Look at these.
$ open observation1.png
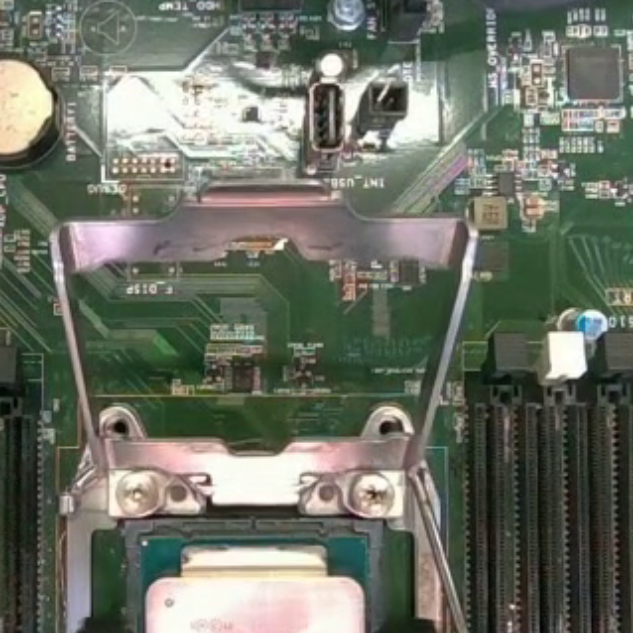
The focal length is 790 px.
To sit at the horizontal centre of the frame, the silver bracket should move right.
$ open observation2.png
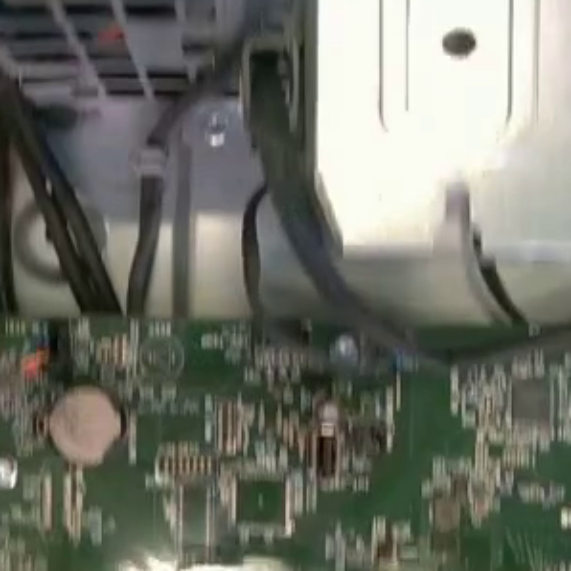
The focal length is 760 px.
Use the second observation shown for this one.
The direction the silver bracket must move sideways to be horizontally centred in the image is left.
